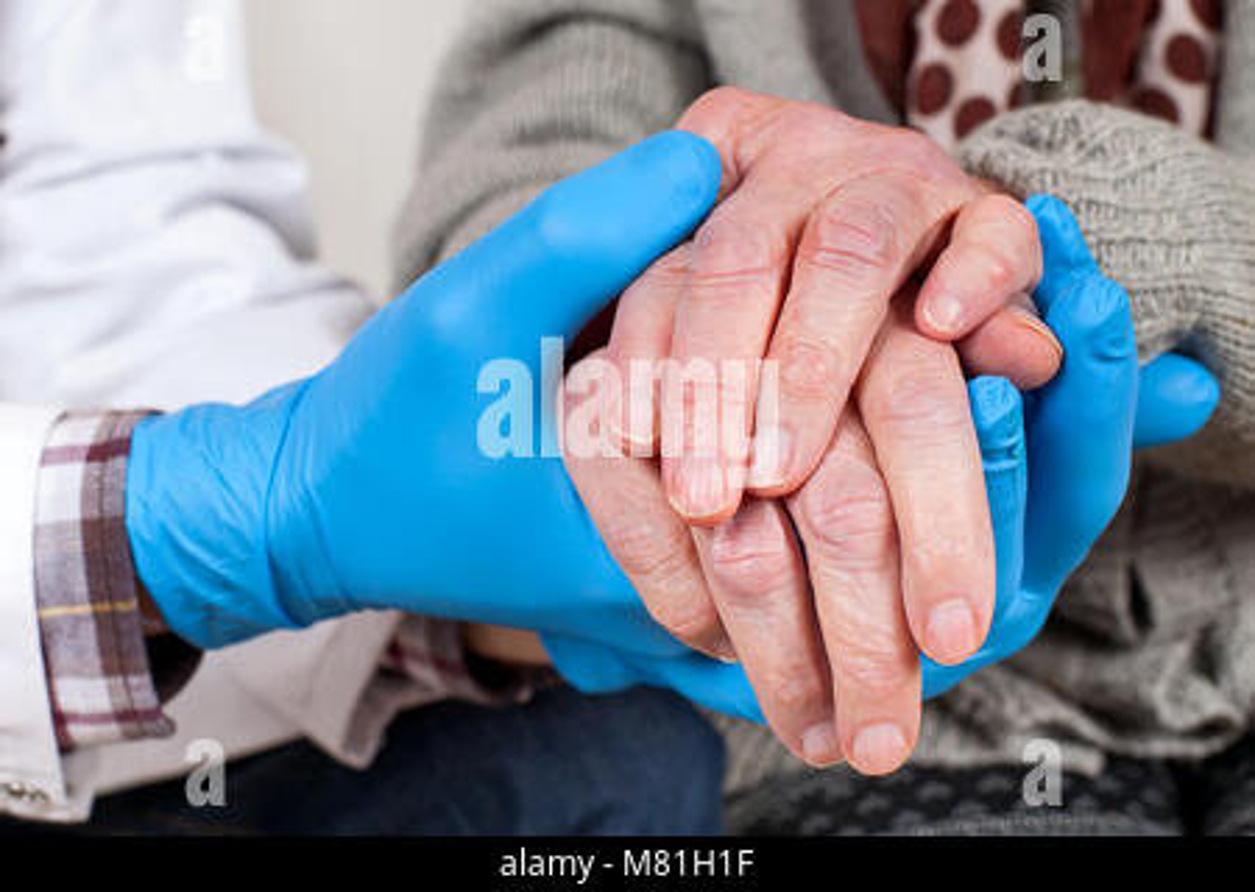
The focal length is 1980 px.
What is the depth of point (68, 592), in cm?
44.8
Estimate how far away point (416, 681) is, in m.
0.532
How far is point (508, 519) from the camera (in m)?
0.433
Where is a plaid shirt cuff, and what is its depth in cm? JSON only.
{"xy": [90, 586], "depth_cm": 44.9}
